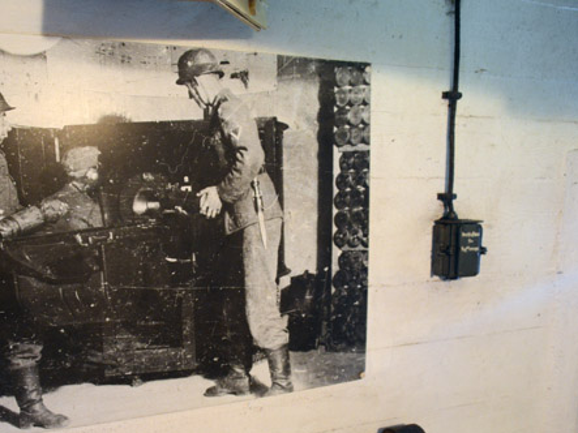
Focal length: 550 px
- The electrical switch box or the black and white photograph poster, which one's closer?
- the black and white photograph poster
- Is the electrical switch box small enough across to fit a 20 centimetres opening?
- yes
